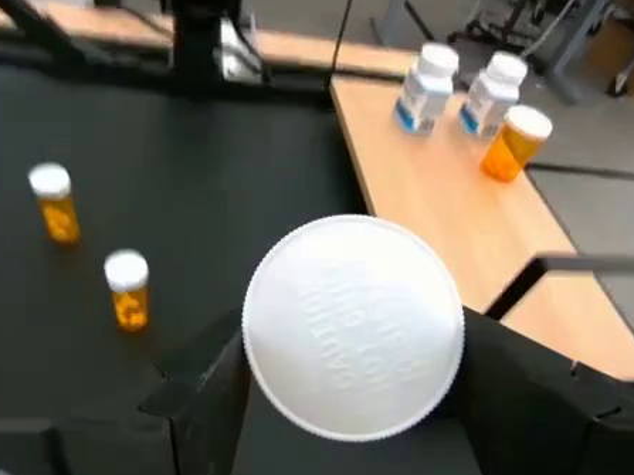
What's the distance from my viewpoint to the surface at (546, 51)? I need it in centimetres. -> 317 centimeters
What's the distance from my viewpoint to the surface at (345, 315)? I need it in centimetres. -> 9 centimeters
What's the distance from my viewpoint to the surface at (585, 196)? I need it in centimetres. -> 220 centimeters
What's the distance from my viewpoint to the surface at (569, 136)? I need it in centimetres. -> 256 centimeters
